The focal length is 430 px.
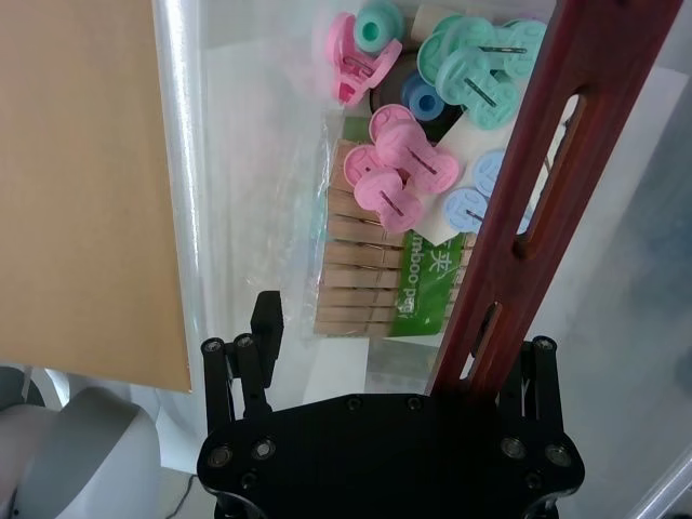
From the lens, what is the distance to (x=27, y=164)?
359 mm

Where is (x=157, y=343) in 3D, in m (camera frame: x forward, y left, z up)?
(0.448, 0.198, -0.088)

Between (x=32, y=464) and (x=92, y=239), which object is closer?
(x=92, y=239)

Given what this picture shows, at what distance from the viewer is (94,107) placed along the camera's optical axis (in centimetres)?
32.4

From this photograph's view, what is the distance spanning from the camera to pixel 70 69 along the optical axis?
1.022 feet

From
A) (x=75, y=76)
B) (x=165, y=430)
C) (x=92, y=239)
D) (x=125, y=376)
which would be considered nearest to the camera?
(x=75, y=76)

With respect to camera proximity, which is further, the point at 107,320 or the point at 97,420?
the point at 97,420

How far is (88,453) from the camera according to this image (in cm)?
50.1

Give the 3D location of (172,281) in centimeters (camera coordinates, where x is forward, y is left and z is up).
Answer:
(40.4, 16.3, -2.0)

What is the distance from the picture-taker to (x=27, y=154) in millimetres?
353

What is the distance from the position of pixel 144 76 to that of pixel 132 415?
0.437 meters

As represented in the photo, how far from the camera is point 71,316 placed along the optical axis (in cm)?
44.4

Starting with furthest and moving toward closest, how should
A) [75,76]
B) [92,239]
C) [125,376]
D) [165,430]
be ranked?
1. [165,430]
2. [125,376]
3. [92,239]
4. [75,76]

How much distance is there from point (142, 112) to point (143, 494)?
531 mm

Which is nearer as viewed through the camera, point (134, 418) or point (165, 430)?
point (134, 418)

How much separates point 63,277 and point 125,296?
0.065 meters

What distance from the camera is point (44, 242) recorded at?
15.72 inches

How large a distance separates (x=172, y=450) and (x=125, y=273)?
552 mm

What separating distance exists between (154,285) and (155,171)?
4.72 inches

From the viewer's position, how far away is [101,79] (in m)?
0.313

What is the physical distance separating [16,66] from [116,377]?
1.076 feet

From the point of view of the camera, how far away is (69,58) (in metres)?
0.307

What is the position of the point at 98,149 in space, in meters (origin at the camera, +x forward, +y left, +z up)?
(0.343, 0.199, 0.090)
